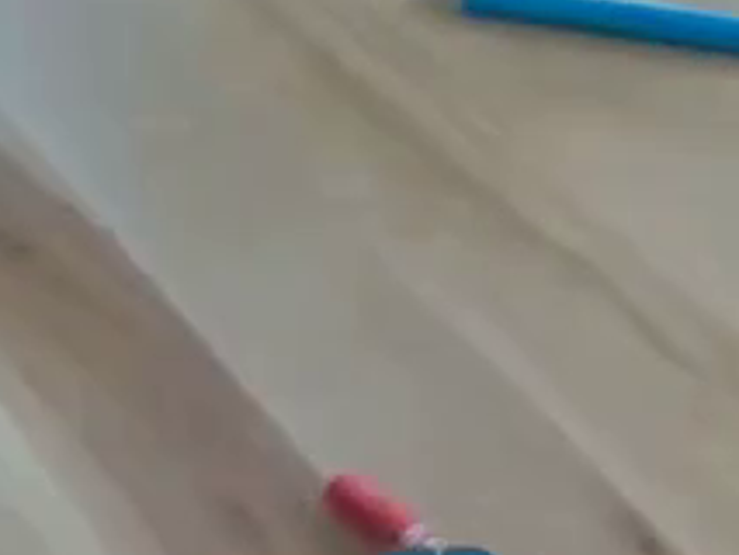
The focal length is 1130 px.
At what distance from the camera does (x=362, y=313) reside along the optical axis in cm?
24.6

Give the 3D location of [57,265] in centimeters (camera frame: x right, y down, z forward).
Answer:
(-7.2, -0.2, 25.9)

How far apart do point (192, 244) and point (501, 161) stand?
0.239ft

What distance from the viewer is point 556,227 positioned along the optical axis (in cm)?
25.2

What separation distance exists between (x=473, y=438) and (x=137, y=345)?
77 mm

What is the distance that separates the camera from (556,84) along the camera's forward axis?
270mm

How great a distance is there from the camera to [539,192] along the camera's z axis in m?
0.26

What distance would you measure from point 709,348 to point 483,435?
1.98 inches

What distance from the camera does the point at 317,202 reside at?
26.1 cm

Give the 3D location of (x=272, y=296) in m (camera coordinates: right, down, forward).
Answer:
(-0.022, 0.005, 0.250)

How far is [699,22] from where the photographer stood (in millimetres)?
269

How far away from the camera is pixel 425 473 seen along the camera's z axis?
228 mm

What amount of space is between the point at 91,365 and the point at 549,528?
105 mm

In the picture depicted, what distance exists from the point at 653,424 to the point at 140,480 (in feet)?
0.35

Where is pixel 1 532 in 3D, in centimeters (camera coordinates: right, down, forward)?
(-7.7, 5.4, 23.0)

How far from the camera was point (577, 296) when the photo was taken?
0.798 ft

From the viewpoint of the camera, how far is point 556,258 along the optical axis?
0.25m

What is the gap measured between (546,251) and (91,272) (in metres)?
0.10
